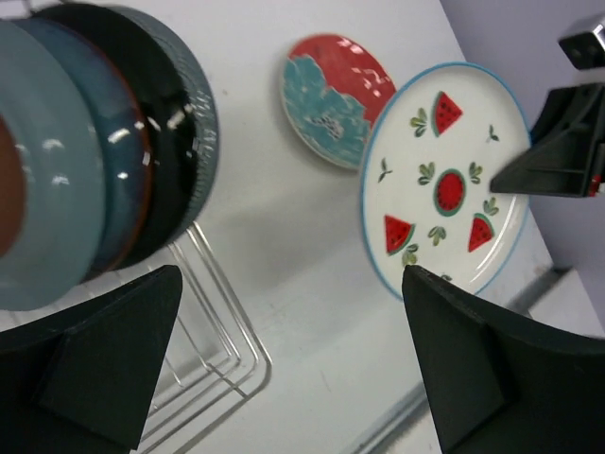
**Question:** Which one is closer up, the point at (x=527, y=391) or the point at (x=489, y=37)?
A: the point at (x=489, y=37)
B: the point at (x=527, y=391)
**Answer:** B

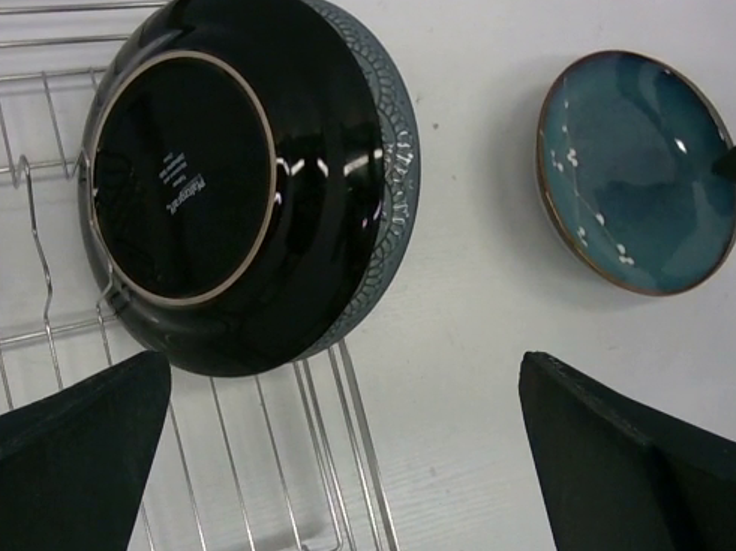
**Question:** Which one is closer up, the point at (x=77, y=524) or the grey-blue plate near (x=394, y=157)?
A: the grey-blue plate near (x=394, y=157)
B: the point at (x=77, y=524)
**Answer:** B

